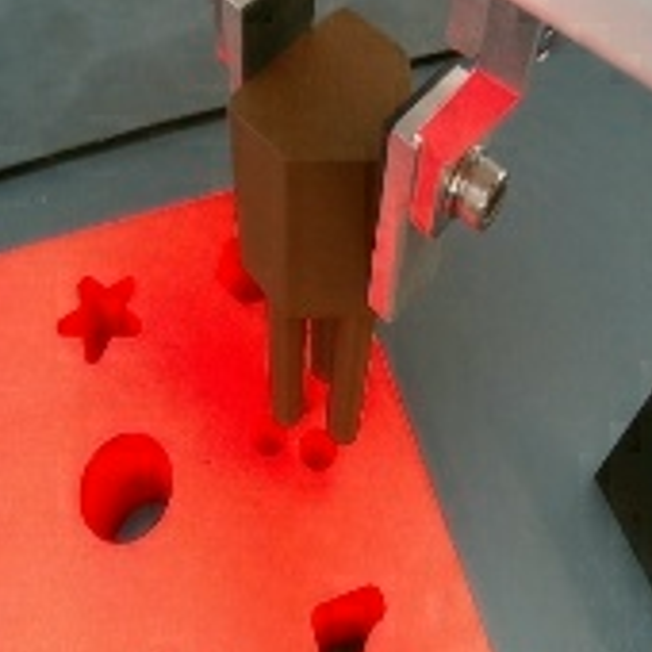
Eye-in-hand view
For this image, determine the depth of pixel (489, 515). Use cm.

28.5 cm.

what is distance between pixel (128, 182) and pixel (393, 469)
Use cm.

22.9 cm.

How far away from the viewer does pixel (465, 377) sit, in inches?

12.6 in.

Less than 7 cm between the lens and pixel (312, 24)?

No.

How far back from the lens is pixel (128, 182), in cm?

37.0 cm.

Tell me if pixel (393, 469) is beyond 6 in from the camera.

Yes.

